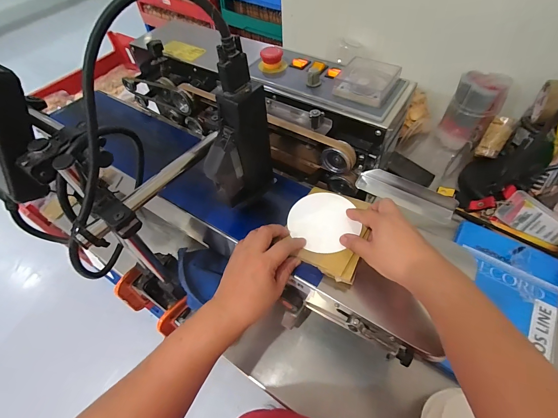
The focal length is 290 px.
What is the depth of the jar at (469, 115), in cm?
66.1
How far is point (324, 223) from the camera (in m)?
0.379
